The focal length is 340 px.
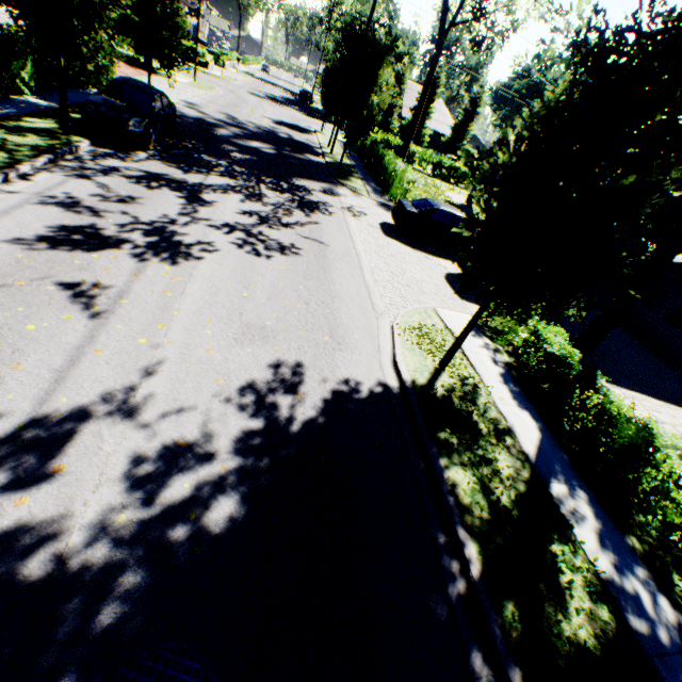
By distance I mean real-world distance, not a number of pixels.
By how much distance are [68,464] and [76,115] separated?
1439cm

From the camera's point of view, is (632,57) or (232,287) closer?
(632,57)

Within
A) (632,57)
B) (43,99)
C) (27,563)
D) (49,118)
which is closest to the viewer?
(27,563)

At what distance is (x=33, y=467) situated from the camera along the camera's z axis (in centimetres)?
359

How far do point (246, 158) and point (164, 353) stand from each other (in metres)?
13.9

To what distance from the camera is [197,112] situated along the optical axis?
2028 centimetres

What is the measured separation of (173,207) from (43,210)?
2.91 m

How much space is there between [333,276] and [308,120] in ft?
112

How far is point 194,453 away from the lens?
14.1 feet

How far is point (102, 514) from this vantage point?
137 inches

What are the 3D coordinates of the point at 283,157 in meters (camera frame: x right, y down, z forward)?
(-3.16, -10.20, 18.92)

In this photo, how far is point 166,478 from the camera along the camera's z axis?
12.9 ft

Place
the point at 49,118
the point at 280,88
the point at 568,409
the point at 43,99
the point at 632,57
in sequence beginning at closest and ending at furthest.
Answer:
the point at 632,57, the point at 568,409, the point at 49,118, the point at 43,99, the point at 280,88

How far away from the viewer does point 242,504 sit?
13.2 ft

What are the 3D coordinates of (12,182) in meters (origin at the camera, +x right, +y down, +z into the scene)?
(-7.44, -3.58, 7.71)

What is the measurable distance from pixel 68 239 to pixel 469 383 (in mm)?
8748

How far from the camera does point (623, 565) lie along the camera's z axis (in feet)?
16.7

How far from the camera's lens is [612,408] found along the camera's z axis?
257 inches

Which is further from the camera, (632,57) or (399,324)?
(399,324)

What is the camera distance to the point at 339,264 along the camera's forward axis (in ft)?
33.4

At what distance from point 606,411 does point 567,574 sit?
329 centimetres

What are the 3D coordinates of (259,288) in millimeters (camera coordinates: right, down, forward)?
(-1847, -1195, 7727)

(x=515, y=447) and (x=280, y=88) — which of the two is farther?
(x=280, y=88)
